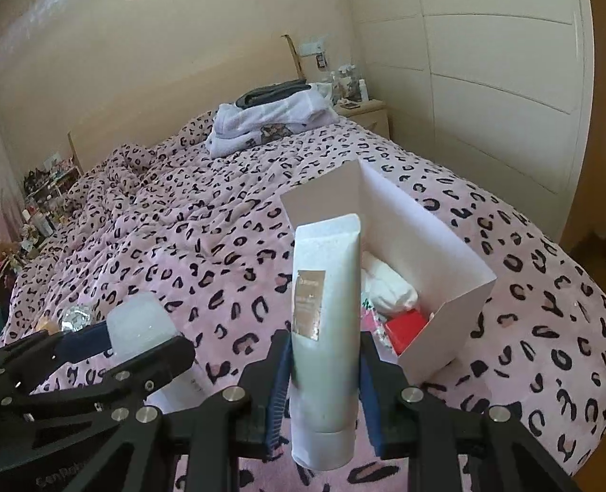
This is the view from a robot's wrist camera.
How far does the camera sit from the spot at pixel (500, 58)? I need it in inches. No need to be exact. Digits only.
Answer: 28
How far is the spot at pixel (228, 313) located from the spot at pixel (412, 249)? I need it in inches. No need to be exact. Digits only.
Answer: 11
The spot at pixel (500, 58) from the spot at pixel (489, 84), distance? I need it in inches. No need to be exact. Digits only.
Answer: 5
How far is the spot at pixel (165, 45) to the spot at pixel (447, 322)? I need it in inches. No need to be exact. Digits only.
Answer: 82
